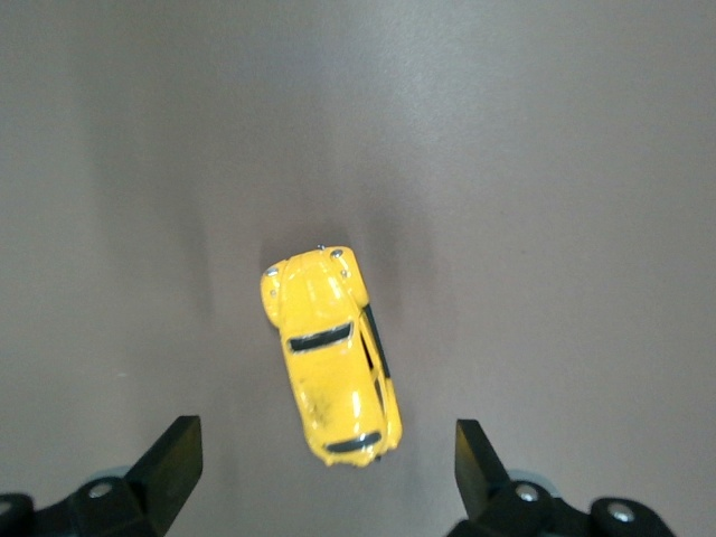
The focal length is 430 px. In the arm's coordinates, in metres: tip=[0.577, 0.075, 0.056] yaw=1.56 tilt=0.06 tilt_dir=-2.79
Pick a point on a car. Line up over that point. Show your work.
Car: at (331, 355)
Spot straight below the gripper: (336, 405)
Offset right in the picture: about -0.001 m
Offset up in the picture: about 0.021 m
Picture right, in the arm's axes = (cos(yaw), sin(yaw)) = (cos(1.56), sin(1.56)) = (0.011, 1.000)
Picture up, in the arm's axes = (-sin(yaw), cos(yaw)) = (-1.000, 0.011)
Move = offset right * picture right + offset up * picture up = -0.001 * (0.011, 1.000) + 0.021 * (-1.000, 0.011) = (-0.021, -0.001) m
New position = tip + move = (0.577, 0.075) + (-0.021, -0.001) = (0.556, 0.074) m
Length of the move = sqrt((-0.021)^2 + (-0.001)^2) = 0.021 m
Already lined up (within 0.02 m)? 0.021 >= 0.02, so no
